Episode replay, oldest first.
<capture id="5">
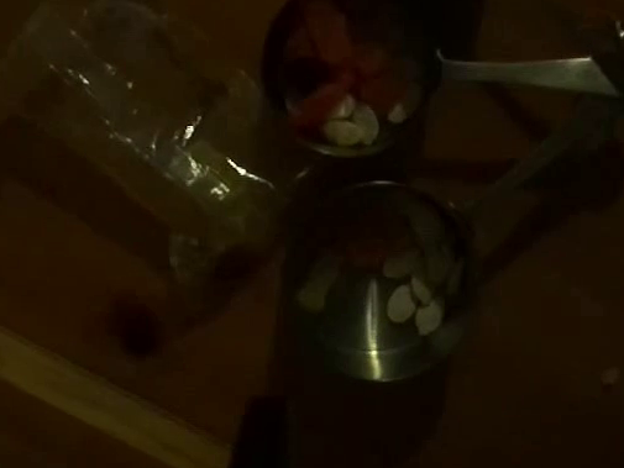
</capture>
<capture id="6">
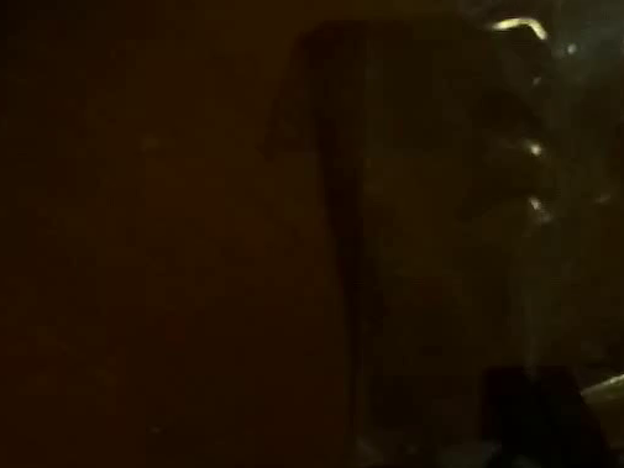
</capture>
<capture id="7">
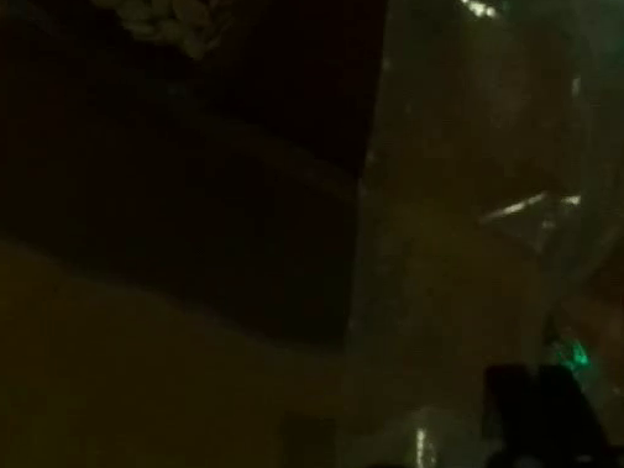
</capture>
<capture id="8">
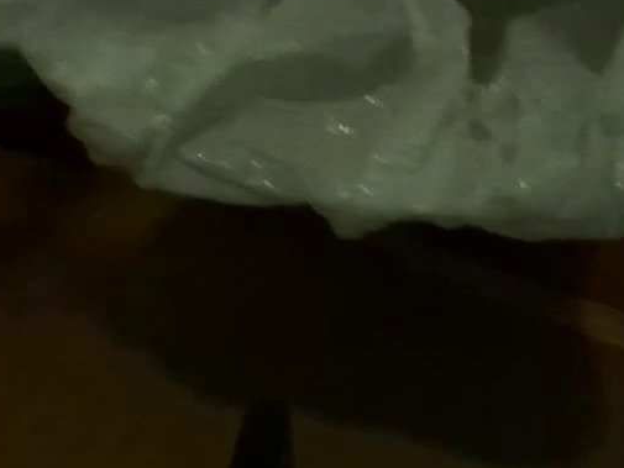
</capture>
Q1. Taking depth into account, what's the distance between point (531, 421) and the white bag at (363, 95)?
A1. I'd say 276 mm.

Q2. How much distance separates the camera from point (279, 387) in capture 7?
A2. Roughly 399 mm from the viewpoint.

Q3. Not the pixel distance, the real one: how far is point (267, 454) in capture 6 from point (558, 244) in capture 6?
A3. Close to 75 mm.

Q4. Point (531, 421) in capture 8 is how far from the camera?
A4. 502 mm or so.

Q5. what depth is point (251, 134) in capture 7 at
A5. 569 mm or so.

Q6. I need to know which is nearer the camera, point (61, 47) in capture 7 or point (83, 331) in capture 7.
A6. Point (83, 331) in capture 7.

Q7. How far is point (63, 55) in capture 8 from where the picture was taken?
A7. I'd say 279 mm.

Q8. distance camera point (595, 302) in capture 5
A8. 406 mm or so.

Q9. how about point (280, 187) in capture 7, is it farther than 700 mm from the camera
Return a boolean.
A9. false

